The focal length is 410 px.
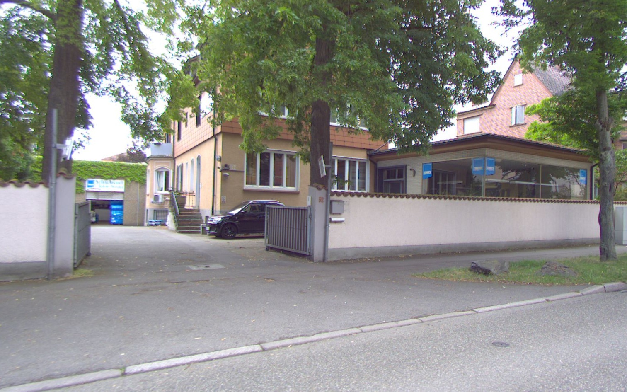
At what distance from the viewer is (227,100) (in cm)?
1189

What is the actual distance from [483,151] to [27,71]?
15.7 m

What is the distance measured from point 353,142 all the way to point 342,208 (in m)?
11.6

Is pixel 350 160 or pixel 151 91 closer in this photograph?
pixel 151 91

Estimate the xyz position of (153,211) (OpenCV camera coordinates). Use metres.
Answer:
(-11.79, 1.08, 30.80)

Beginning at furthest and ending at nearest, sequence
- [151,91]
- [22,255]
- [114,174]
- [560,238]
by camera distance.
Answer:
1. [114,174]
2. [560,238]
3. [151,91]
4. [22,255]

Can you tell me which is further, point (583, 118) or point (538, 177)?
point (538, 177)

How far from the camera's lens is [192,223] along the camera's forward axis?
20.6 meters

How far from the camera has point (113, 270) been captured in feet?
27.0

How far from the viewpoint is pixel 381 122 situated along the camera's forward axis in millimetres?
8839

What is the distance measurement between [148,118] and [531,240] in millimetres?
14241

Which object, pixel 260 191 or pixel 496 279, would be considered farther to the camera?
pixel 260 191

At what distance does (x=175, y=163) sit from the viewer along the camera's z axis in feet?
92.8

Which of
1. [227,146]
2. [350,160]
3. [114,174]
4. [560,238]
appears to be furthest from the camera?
[114,174]

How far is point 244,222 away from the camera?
17.2 meters

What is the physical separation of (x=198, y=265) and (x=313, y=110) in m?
5.45

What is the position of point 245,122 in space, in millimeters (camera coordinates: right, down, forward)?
(-2408, -2530, 14714)

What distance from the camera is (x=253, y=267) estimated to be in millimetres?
9013

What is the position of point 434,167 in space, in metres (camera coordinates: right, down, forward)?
(7.79, -1.76, 25.79)

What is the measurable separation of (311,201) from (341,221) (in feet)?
3.42

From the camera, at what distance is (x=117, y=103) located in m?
13.3

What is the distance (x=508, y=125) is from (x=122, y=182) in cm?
3415

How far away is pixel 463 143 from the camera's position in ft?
57.9
